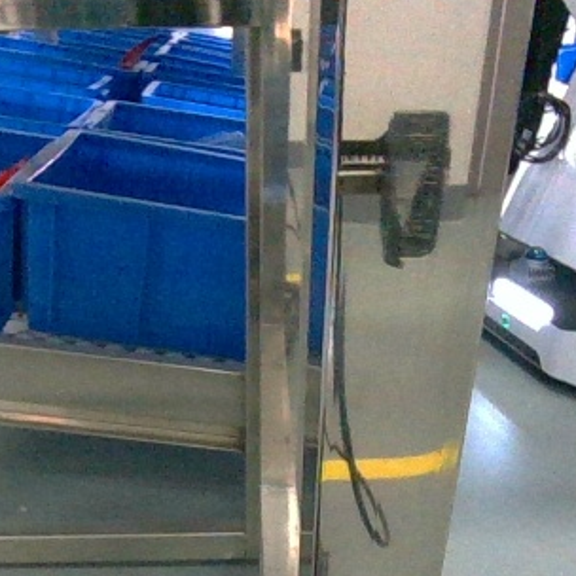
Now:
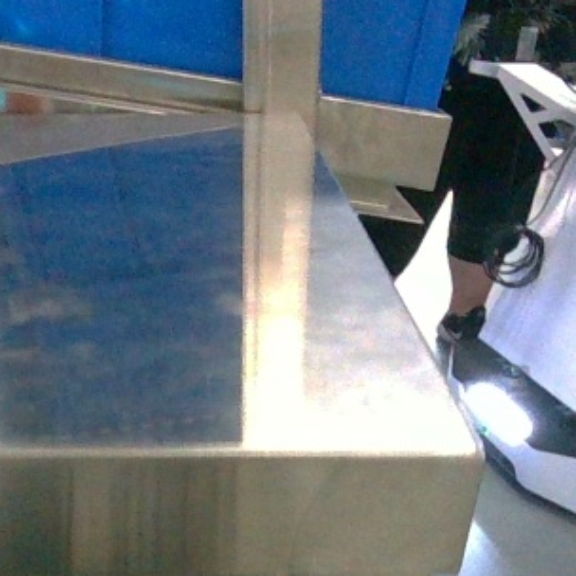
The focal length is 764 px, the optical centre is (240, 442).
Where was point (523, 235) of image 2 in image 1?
[548, 104]
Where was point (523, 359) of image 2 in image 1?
[548, 239]
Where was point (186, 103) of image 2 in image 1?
out of view
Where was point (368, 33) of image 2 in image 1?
out of view
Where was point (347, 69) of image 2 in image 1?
out of view
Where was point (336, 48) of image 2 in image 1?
out of view
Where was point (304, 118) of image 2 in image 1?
out of view
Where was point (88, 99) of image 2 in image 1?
out of view
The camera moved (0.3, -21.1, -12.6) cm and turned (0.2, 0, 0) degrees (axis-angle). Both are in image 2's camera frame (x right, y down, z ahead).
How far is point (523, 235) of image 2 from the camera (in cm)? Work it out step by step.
In image 1: (548, 104)
Lens distortion: small
Corrected for the turn = (548, 104) rotated by (-0.2, 0, 0) degrees = (548, 107)
Shift in y = 107 - 235 = -128 px
Pixels from centre = 107 - 442 = -335 px
Depth = (focal length × move down - pixels from centre × move ahead) / shift = (764 × (-21.1) - (-335) × (-12.6)) / (-128) = (-16120.4 - 4221) / (-128) = -20341.4 / (-128) = 158.9 cm
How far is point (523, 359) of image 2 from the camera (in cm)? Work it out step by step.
In image 1: (548, 239)
Lens distortion: small
Corrected for the turn = (548, 239) rotated by (-0.2, 0, 0) degrees = (548, 242)
Shift in y = 242 - 359 = -117 px
Pixels from centre = 242 - 442 = -200 px
Depth = (focal length × move down - pixels from centre × move ahead) / shift = (764 × (-21.1) - (-200) × (-12.6)) / (-117) = (-16120.4 - 2520) / (-117) = -18640.4 / (-117) = 159.3 cm
